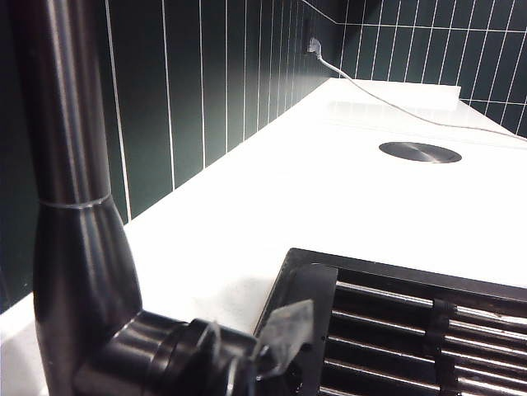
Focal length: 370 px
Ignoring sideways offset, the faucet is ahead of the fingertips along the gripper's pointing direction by 33 millimetres.
